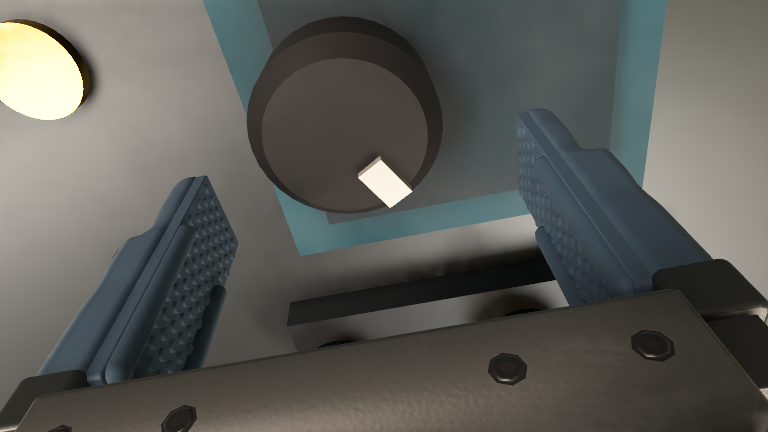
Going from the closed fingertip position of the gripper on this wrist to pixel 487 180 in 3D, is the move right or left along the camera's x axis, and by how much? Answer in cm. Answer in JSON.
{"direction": "right", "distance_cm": 4.9}

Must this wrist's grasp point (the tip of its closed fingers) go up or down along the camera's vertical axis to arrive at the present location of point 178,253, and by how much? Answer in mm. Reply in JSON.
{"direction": "down", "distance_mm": 20}

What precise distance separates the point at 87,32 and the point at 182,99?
55 millimetres

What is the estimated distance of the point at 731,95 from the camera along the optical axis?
11.39 inches

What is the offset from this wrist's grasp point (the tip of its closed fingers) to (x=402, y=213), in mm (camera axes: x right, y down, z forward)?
(14, 9, 65)

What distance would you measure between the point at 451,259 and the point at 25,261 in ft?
0.99

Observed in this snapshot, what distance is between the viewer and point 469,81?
17.6cm

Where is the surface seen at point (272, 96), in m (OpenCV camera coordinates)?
(-0.034, -0.037, 0.148)

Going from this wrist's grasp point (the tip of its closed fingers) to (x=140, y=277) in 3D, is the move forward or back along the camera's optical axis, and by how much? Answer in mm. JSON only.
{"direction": "back", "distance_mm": 43}

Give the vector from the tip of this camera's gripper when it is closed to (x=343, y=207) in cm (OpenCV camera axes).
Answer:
(-0.9, 0.8, 1.9)

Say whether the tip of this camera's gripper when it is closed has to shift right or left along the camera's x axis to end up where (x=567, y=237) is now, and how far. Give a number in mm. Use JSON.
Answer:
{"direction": "right", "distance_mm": 48}

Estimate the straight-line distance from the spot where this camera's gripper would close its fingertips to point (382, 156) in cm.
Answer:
1.3

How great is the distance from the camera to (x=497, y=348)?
0.06 meters

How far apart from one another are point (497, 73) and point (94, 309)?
14.5 cm

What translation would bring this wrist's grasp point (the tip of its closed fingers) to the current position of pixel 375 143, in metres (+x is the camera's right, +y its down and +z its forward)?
(0.003, -0.013, 0.005)

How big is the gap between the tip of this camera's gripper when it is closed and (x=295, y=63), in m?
0.04

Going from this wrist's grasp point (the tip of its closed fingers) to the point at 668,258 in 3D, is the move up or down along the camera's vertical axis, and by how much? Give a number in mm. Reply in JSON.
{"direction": "down", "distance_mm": 18}

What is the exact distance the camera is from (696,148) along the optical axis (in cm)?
30.9

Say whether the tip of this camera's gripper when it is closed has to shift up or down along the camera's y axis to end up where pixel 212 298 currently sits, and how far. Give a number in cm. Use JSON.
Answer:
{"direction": "down", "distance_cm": 3.4}

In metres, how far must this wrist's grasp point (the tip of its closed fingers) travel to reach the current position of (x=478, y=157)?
0.06
